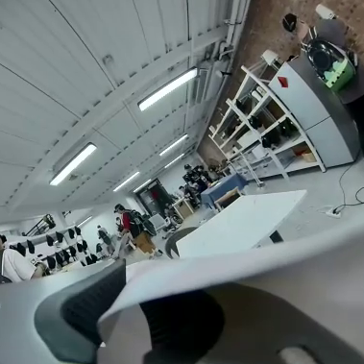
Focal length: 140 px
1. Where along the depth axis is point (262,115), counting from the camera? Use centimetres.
285.7 centimetres.
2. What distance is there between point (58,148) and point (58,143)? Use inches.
3.2 inches.
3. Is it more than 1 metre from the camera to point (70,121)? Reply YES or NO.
YES.
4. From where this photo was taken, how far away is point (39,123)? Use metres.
1.229 metres.
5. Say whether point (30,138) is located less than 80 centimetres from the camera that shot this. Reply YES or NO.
NO.
